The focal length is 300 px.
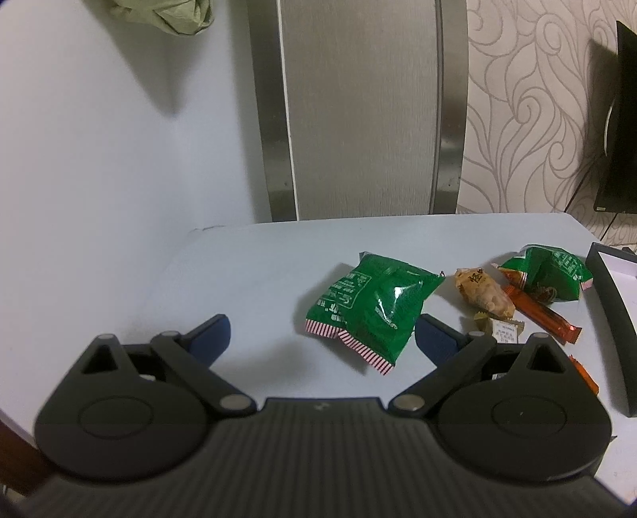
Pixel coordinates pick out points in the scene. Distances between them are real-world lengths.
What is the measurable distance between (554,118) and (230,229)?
0.765m

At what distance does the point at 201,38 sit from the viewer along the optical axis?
43.7 cm

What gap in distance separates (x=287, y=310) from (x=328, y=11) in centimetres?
47.5

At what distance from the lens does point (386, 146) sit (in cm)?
51.8

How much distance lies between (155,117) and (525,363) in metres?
0.598

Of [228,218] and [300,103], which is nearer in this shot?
[300,103]

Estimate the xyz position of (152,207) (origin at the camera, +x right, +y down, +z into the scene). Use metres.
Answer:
(-0.307, -0.070, 0.469)

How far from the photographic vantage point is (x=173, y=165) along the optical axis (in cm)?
53.5

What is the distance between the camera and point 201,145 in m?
0.562

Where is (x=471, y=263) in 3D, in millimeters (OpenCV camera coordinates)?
(211, 25, 382)

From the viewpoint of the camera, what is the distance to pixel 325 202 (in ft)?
1.912

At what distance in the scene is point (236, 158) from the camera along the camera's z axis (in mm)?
580

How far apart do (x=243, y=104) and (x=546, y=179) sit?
736 mm

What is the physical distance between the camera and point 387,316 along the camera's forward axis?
263 millimetres

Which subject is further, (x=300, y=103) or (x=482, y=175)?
(x=482, y=175)

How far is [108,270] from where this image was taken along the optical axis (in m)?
0.344

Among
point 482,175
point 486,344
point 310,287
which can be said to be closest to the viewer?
point 486,344

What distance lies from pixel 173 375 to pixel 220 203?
1.992 feet

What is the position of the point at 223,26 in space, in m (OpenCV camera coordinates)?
(-0.190, -0.421, 0.429)

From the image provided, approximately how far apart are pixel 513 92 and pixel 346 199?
450 mm

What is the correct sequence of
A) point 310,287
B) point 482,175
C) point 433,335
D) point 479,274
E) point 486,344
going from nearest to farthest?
point 486,344 < point 433,335 < point 479,274 < point 310,287 < point 482,175

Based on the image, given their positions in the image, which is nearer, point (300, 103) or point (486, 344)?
point (486, 344)

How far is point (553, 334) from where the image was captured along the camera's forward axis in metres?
0.254
